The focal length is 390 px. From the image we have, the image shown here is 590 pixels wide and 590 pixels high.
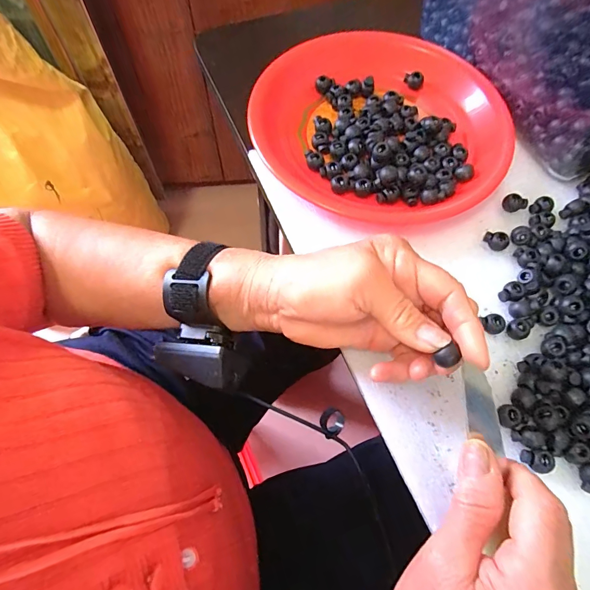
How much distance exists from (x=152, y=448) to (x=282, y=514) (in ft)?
0.799

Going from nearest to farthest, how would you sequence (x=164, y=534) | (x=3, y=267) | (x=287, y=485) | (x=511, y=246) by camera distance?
(x=164, y=534) → (x=3, y=267) → (x=511, y=246) → (x=287, y=485)

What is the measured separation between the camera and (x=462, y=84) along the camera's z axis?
0.386 m

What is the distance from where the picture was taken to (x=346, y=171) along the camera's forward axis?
34.3cm

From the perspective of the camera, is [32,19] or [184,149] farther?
[184,149]

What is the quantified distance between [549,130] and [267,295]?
294 millimetres

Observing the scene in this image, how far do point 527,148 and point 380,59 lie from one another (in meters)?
0.166

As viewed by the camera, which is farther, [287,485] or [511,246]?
[287,485]

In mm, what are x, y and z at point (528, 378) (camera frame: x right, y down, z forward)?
(163, 59, 264)

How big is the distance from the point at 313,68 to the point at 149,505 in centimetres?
39.8

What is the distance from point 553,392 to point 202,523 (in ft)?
0.827

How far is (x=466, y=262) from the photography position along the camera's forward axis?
32.0 cm

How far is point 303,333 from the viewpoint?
25.7 cm

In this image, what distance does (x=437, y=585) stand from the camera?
0.547 feet

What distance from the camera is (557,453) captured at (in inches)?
9.65

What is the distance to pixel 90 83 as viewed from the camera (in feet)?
2.819

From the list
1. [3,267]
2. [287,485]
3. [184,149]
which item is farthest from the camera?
[184,149]

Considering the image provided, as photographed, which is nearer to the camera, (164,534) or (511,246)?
(164,534)

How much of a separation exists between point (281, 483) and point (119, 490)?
281 millimetres

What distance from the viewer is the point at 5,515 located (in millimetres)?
162

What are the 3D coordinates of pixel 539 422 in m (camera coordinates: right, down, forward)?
(0.161, 0.084, 0.246)

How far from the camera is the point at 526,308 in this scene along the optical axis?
0.947 ft

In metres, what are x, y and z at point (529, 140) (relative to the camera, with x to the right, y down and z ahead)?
(0.220, -0.143, 0.369)
